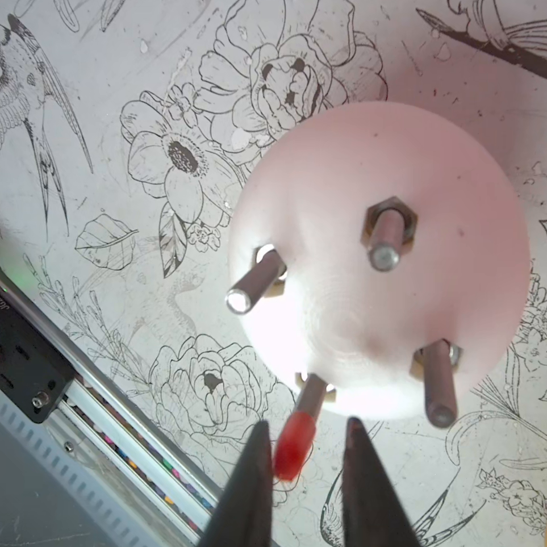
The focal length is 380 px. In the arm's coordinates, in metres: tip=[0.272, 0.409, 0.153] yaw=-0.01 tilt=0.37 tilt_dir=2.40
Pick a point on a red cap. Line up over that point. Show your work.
Red cap: at (293, 449)
Where the gripper would land: (309, 438)
Offset right in the image ≈ -0.003 m
Offset up in the image ≈ -0.002 m
Image right, in the arm's axes = (cos(yaw), sin(yaw)) = (cos(-0.01), sin(-0.01)) = (1.000, -0.010)
Image up, in the arm's axes = (-sin(yaw), cos(yaw)) = (0.010, 1.000)
Move = offset right * image right + offset up * image up = -0.003 * (1.000, -0.010) + (-0.002) * (0.010, 1.000) = (-0.003, -0.002) m
Target = tip + move = (0.272, 0.409) + (-0.003, -0.002) = (0.269, 0.407) m
Length of the move = sqrt((-0.003)^2 + (-0.002)^2) = 0.004 m
Lined up before the move (within 0.02 m)? 0.004 < 0.02, so yes
